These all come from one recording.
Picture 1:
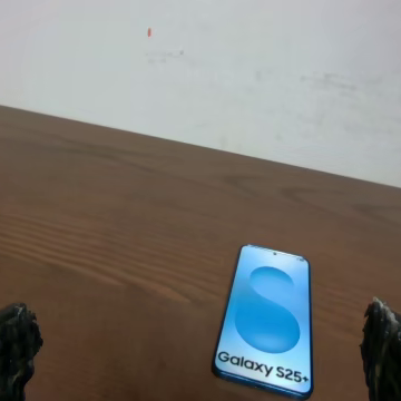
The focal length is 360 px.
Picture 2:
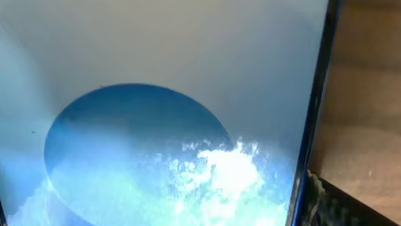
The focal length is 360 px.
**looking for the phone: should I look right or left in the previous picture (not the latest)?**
Right.

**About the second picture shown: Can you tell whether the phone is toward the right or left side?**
Left.

